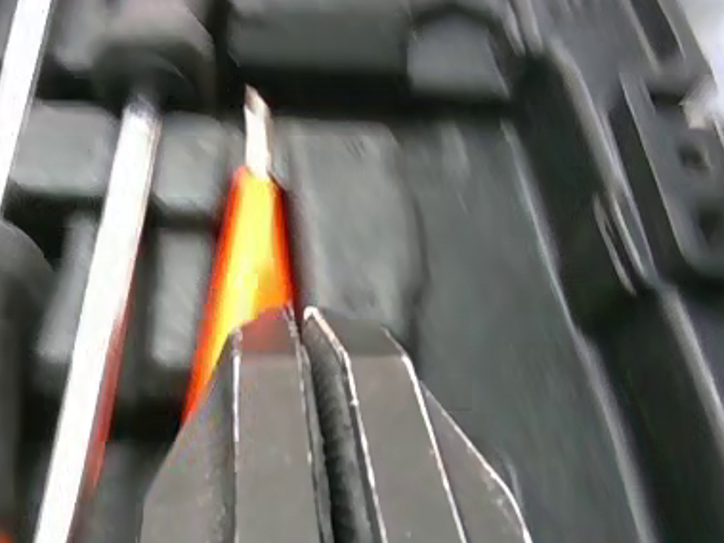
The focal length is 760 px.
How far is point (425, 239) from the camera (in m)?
0.135
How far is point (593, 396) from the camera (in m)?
0.121
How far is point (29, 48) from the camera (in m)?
0.143
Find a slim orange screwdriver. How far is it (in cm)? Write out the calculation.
Pixel: (249, 236)
Opposite edges: (216, 253), (291, 269)
Size in pixels = sqrt((291 - 216)**2 + (269 - 253)**2) = 77 px
Real size ~ 1.2 cm
Depth = focal length * real size / size in pixels = 760 * 1.2 / 77 = 11.8 cm
